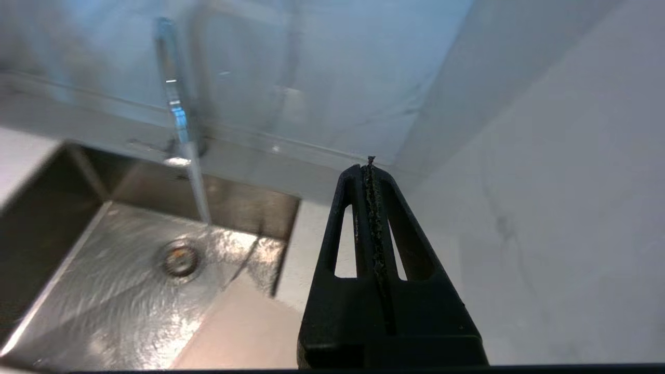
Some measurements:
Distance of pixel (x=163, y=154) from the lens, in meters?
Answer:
0.697 m
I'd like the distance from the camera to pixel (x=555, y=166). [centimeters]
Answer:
21.2 cm
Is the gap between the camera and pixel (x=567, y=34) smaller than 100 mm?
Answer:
Nope
